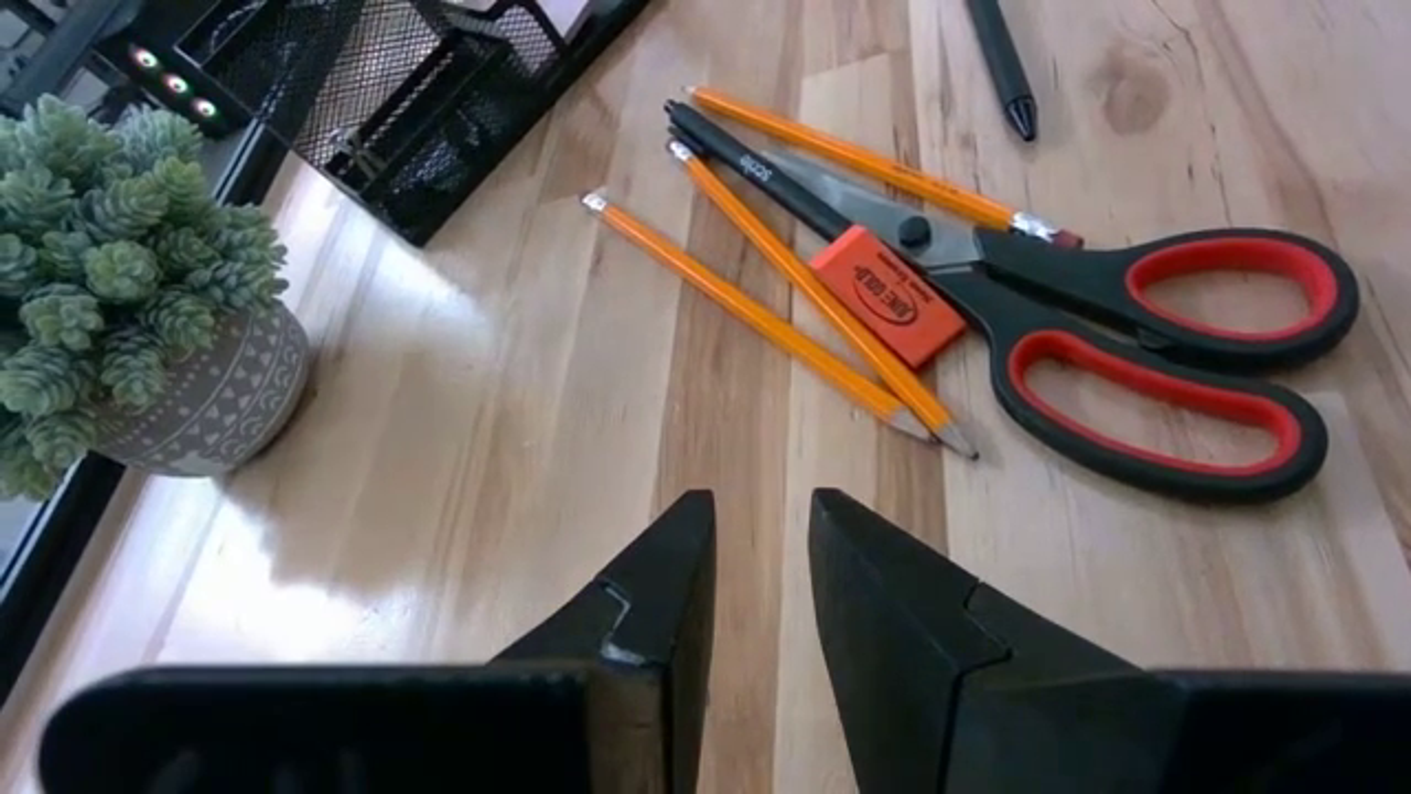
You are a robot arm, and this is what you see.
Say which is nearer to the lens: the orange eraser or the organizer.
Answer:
Pretty sure it's the orange eraser.
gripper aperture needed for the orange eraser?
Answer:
About 2.0 centimetres, judging by the image.
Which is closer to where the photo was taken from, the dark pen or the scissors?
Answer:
The scissors, it seems.
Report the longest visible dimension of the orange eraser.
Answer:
Estimated 4.7 centimetres.
